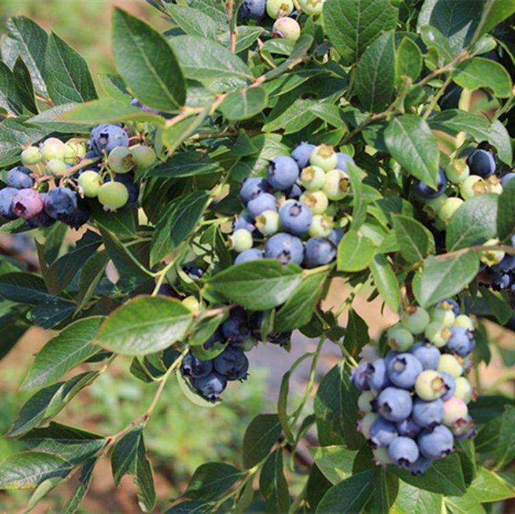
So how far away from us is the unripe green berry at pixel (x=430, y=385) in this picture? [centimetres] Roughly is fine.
42
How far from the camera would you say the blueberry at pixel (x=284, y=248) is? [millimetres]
434
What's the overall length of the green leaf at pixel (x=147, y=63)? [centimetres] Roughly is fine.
5
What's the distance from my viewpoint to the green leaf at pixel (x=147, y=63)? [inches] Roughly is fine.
17
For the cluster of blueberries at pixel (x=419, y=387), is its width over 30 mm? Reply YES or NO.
YES
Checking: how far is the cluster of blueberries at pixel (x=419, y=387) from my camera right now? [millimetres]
425
